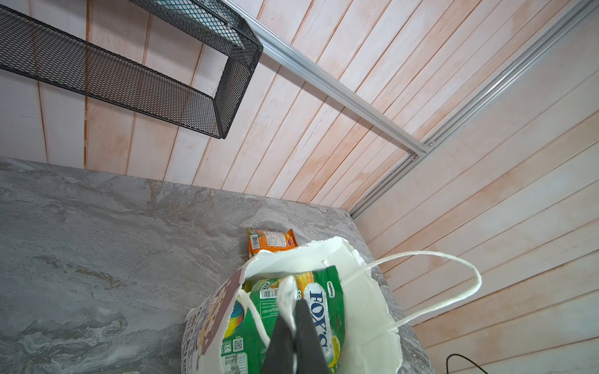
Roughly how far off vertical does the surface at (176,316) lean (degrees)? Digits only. 90
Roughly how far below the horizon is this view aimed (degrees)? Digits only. 31
